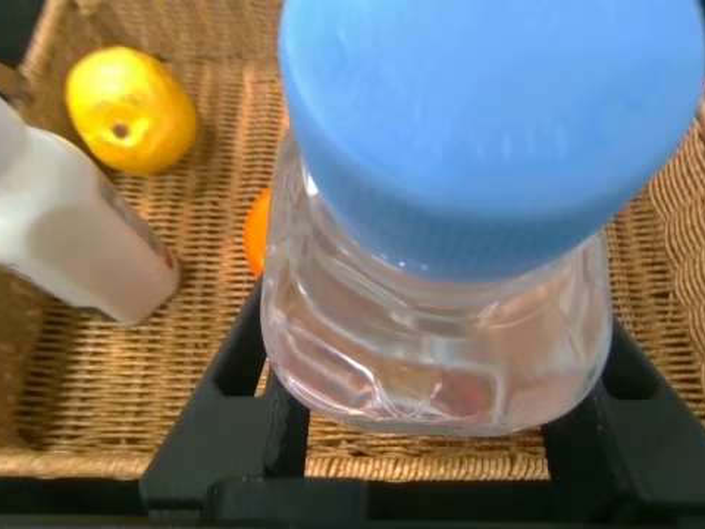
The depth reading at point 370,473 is 192 millimeters.
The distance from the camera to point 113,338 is 289 millimeters.
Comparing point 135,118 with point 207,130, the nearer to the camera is point 135,118.
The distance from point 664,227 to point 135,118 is 334 millimeters.
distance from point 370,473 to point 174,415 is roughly 130 millimeters
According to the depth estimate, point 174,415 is 268 millimeters from the camera.
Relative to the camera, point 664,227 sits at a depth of 298 millimeters.
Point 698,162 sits 270 millimeters from the camera.
